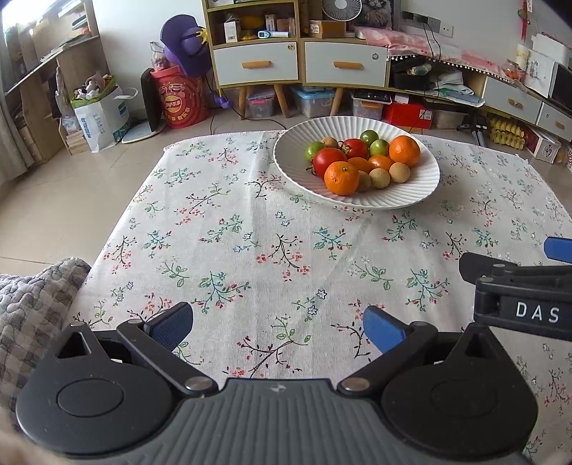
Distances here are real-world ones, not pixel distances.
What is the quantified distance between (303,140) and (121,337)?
1.081 ft

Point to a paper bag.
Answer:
(102, 114)

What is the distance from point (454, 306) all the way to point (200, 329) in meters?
0.236

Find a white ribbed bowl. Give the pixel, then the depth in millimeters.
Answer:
(422,186), 264 millimeters

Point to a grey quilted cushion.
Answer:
[36, 297]

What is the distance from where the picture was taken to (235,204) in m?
0.315

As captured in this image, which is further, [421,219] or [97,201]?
[97,201]

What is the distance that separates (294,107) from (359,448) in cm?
135.3

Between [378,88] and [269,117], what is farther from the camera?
[269,117]

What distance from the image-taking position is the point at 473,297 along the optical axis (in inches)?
8.24

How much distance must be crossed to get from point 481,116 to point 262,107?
1.129 metres

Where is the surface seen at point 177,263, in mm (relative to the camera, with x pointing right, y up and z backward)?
(-106, -19, -267)

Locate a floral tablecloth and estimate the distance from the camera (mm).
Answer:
(250, 250), 269 mm

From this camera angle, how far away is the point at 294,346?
203 millimetres

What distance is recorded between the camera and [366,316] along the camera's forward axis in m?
0.129

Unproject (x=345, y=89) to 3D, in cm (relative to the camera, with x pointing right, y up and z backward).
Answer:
(31.6, 72.8, -106.6)

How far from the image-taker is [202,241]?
0.924 ft

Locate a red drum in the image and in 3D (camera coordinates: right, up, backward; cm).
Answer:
(181, 97), at (-47.2, 71.9, -109.2)

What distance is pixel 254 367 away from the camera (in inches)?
7.65

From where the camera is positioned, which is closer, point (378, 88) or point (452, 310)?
point (452, 310)

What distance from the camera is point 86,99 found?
3.141ft

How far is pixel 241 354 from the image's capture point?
0.663ft

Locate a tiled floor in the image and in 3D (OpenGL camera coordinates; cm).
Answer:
[72,200], at (-96.7, 20.7, -96.3)
